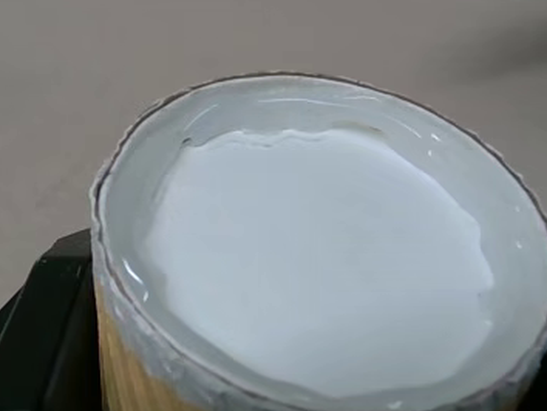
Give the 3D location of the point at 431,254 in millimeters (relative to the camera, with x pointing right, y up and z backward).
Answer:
(18, -6, -73)

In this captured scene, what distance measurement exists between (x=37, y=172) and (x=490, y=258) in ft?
0.47

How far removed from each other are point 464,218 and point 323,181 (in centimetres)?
1.8

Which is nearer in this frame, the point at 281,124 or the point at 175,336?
the point at 175,336

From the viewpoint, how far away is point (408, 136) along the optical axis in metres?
0.08

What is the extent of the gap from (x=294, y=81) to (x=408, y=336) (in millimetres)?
38

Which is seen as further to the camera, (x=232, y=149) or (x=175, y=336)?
(x=232, y=149)

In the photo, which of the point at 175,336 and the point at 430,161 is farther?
the point at 430,161

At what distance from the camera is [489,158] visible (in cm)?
8.0

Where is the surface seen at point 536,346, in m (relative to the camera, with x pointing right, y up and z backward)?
(0.028, -0.015, -0.066)

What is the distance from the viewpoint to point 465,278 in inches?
2.81

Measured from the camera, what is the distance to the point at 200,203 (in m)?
0.07

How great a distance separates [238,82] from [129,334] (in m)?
0.04

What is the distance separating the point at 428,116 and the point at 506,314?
2.9cm

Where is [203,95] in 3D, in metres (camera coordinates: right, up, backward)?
(-0.009, 0.015, -0.081)

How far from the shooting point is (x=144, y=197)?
71 millimetres

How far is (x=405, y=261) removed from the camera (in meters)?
0.07

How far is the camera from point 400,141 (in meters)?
0.08

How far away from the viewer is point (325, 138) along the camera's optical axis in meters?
0.08

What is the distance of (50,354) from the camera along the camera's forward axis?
0.06 metres
